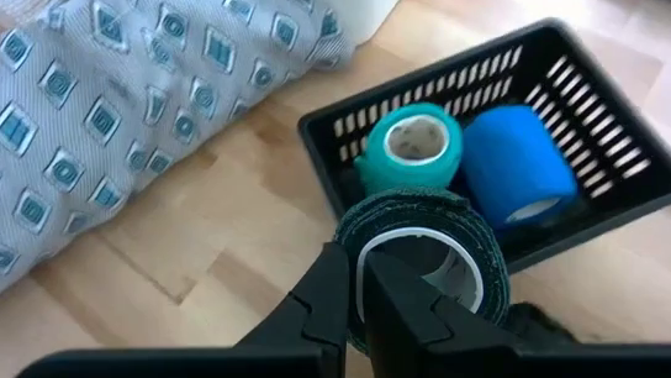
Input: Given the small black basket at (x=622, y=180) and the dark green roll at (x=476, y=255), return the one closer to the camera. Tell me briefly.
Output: It looks like the dark green roll is nearer.
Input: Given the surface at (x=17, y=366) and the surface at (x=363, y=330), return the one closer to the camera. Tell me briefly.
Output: It looks like the surface at (x=363, y=330) is nearer.
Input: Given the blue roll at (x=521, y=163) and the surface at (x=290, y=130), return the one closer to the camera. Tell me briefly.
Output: It looks like the blue roll at (x=521, y=163) is nearer.
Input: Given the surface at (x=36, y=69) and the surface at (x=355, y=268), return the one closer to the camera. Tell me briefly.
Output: It looks like the surface at (x=355, y=268) is nearer.
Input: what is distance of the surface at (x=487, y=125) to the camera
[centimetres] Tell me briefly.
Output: About 21.9 centimeters from the camera.
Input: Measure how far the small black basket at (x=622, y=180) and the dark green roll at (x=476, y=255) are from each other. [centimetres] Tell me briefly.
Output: 15.5 centimeters or so.
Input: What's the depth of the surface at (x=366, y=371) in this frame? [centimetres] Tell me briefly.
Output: Somewhere near 21.8 centimeters.
